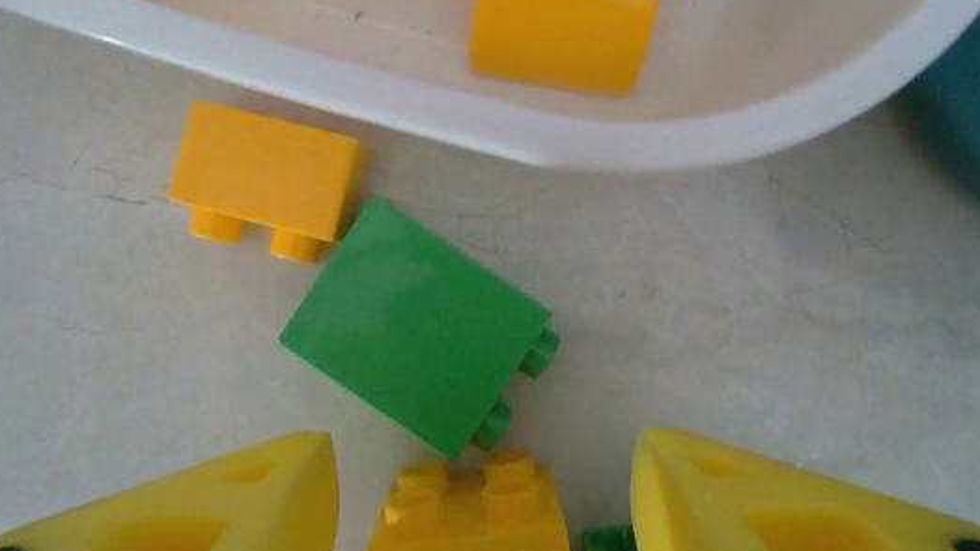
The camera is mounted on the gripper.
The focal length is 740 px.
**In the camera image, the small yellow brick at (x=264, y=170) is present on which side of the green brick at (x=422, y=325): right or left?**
left

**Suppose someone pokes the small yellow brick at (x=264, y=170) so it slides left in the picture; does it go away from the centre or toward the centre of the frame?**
away from the centre

